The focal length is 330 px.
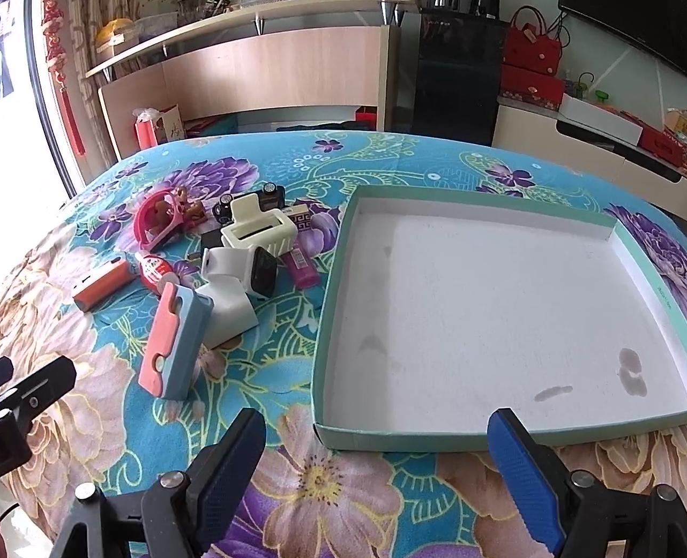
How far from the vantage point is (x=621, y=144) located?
0.986 m

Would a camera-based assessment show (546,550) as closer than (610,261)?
Yes

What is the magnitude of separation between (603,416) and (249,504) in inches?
8.61

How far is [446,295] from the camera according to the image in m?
0.231

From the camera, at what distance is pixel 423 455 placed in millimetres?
151

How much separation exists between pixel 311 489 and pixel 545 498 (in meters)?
0.121

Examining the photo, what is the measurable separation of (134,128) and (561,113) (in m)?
1.949

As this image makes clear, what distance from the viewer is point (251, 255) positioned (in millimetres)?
212

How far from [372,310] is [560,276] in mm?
171

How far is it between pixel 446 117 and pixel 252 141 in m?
0.973

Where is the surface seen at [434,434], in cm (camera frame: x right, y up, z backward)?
(4.0, -6.9, -13.1)

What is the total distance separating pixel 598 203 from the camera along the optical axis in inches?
13.23

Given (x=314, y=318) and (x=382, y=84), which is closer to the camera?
(x=314, y=318)

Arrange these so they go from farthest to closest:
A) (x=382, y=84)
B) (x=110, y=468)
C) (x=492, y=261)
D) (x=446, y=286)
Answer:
(x=382, y=84)
(x=492, y=261)
(x=446, y=286)
(x=110, y=468)

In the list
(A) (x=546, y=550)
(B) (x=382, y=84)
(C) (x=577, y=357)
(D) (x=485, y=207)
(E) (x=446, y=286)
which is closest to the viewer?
(A) (x=546, y=550)

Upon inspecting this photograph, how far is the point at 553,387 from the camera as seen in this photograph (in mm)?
167

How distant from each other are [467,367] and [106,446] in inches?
9.61

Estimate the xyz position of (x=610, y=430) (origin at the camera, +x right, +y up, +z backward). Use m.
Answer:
(0.146, -0.078, -0.121)

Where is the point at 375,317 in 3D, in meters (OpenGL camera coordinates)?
(0.021, -0.026, -0.220)

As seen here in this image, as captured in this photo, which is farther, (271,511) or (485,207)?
(485,207)

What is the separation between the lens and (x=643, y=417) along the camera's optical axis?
0.452 ft

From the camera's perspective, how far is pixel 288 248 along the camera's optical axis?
9.93 inches

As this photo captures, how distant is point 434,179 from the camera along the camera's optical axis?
36.4 cm
